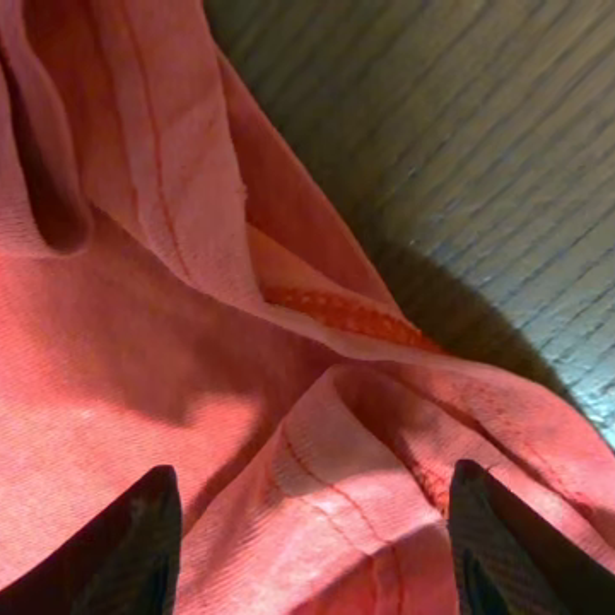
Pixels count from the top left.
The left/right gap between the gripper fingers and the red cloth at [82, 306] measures four centimetres left.
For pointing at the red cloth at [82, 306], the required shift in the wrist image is up.
